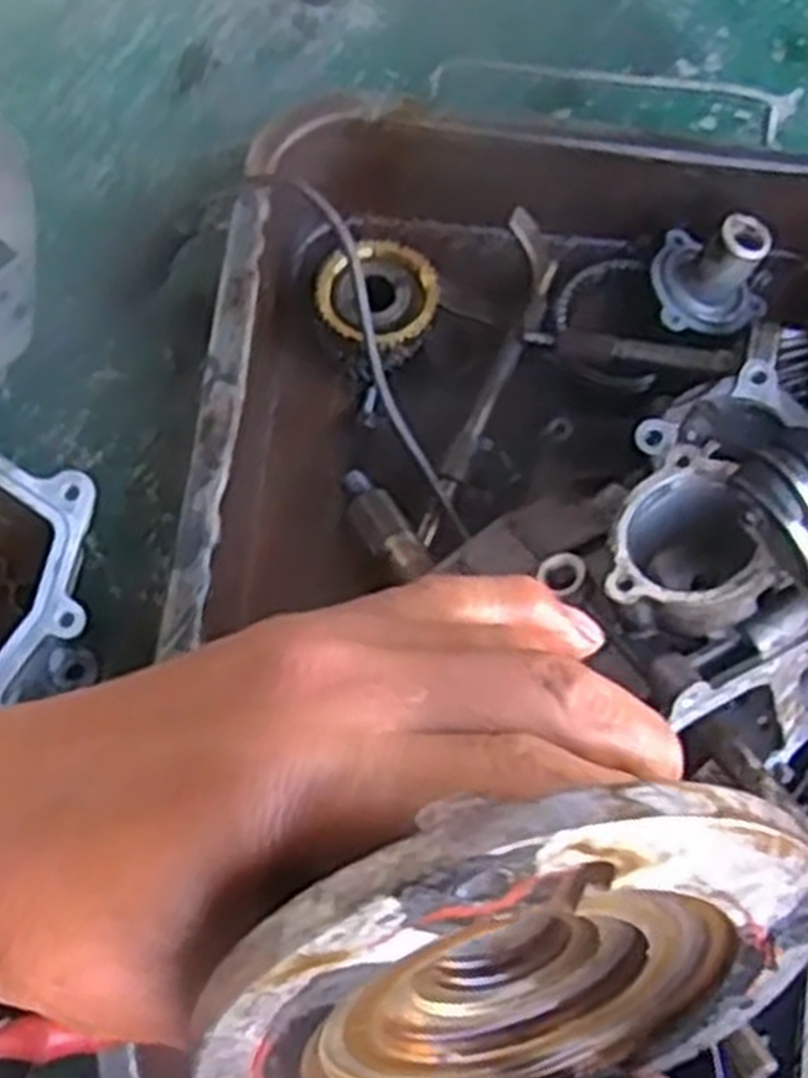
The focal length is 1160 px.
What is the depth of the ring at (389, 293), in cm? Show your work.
Endpoints: (313, 297), (440, 297)
True span ≈ 8.2 cm
Span in the image = 440 − 313 = 127 px
Distance from the camera = focal length × true span / span in the image = 1160 × 8.2 / 127 = 74.9 cm
